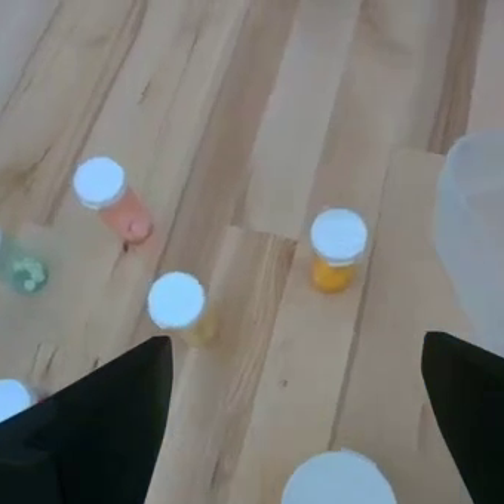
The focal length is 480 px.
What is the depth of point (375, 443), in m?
0.251
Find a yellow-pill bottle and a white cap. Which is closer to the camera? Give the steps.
Yellow-pill bottle: at (340, 229), depth: about 22.5 cm
White cap: at (340, 494), depth: about 18.4 cm
Comparison: 18.4 < 22.5
Closer to the camera: white cap
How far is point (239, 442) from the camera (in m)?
0.256
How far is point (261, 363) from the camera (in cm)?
26.9
